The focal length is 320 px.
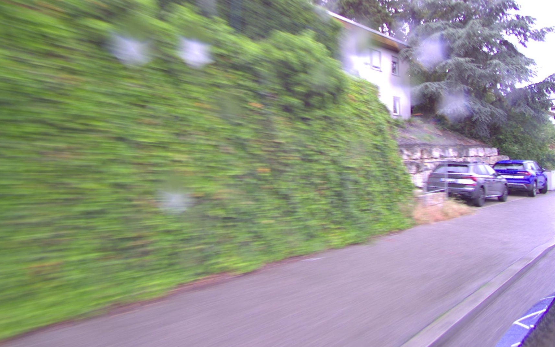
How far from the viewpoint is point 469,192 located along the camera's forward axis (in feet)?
36.4

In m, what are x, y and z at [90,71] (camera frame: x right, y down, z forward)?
(-2.15, -1.13, 3.59)

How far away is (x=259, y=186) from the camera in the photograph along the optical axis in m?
4.94

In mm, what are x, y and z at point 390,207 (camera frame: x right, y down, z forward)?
(2571, 741, 7456)

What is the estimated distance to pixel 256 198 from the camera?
4908mm

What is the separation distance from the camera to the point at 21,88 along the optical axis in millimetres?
3079

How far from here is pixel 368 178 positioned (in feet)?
23.0

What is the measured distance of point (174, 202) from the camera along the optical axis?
152 inches

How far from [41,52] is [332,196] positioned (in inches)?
186

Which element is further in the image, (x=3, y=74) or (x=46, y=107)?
(x=46, y=107)

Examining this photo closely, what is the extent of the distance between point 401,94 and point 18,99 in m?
23.8

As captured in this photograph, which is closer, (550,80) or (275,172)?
(275,172)

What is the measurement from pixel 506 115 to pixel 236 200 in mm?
21167

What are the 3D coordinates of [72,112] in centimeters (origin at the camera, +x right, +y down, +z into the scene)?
(-218, -62, 334)

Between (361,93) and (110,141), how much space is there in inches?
251

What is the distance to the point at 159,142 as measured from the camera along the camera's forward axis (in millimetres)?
4049

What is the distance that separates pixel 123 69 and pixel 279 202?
2821 mm

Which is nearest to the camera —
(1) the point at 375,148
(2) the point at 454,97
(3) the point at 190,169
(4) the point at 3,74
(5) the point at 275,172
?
(4) the point at 3,74

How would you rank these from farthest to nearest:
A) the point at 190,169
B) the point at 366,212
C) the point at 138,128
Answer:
the point at 366,212 > the point at 190,169 > the point at 138,128

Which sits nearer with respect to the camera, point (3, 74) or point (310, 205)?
point (3, 74)

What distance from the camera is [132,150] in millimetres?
3791

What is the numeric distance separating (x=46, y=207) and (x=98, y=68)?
1663 mm

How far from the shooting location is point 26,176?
3.01 meters
